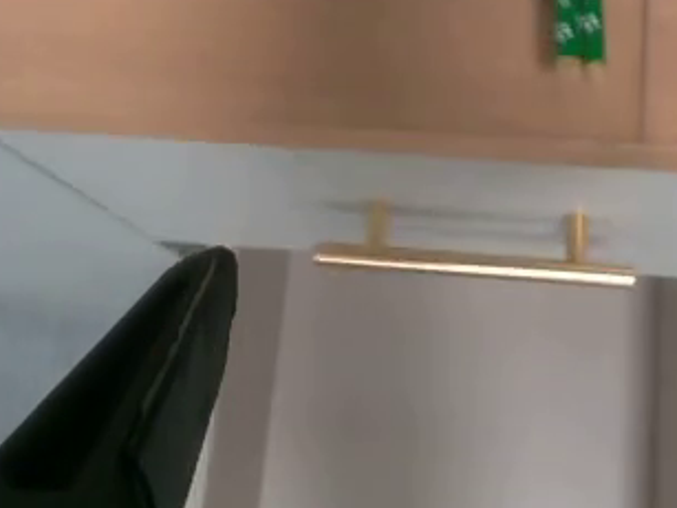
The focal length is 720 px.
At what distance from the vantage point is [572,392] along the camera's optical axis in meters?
0.608

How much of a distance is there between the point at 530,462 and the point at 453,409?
0.082m

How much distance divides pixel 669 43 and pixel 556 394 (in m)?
0.424

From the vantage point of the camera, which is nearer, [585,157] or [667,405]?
[585,157]

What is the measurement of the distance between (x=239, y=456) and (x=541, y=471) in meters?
0.255

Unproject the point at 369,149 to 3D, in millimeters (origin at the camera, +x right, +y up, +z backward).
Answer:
(12, 37, -256)

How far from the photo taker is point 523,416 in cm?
61.2

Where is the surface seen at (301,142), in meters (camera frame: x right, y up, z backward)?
(-0.012, 0.039, -0.259)

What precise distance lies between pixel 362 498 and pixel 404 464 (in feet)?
0.150

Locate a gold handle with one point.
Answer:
(473, 266)

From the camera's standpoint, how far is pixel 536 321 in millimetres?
623

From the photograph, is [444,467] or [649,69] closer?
[649,69]

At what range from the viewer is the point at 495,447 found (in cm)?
61.1

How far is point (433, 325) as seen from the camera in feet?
2.105

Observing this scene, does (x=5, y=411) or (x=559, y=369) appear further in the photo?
(x=5, y=411)

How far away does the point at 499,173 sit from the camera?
0.865 feet

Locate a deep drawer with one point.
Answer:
(461,493)

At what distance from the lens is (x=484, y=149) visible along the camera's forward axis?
250 millimetres

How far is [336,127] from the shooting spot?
256 millimetres
